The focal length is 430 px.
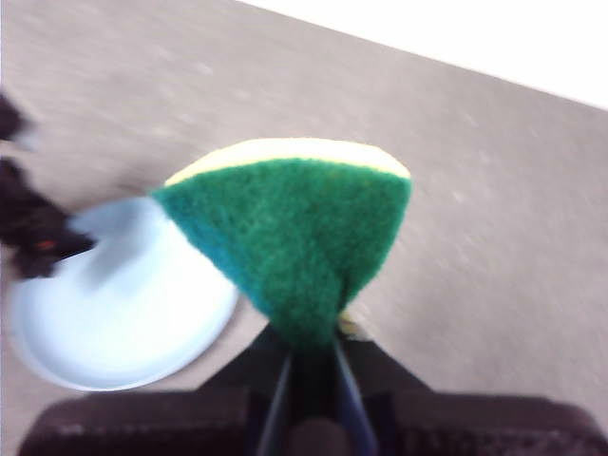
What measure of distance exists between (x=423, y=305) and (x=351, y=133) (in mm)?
260

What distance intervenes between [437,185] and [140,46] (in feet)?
1.628

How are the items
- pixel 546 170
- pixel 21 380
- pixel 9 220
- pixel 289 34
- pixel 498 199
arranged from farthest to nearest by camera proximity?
pixel 289 34, pixel 546 170, pixel 498 199, pixel 21 380, pixel 9 220

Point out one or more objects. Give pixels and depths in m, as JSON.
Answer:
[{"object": "plate", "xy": [115, 313], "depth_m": 0.409}, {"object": "folded cloth", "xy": [295, 238], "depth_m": 0.095}]

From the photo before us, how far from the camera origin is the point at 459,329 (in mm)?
429

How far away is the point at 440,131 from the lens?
59.8 cm

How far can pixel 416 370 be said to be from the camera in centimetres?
40.3

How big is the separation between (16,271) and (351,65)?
529 millimetres

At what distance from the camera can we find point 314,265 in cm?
9.6

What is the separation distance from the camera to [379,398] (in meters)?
0.064

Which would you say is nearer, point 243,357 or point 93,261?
point 243,357

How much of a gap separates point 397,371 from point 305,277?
28 mm

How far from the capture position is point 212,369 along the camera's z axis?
1.277 ft

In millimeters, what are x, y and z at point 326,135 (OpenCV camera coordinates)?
(20, -124, 578)

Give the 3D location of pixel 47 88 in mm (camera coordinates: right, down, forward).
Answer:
(-363, -190, 592)

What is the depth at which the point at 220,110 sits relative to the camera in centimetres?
59.1

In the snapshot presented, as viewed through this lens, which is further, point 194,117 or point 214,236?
point 194,117

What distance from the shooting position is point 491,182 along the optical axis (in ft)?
1.797
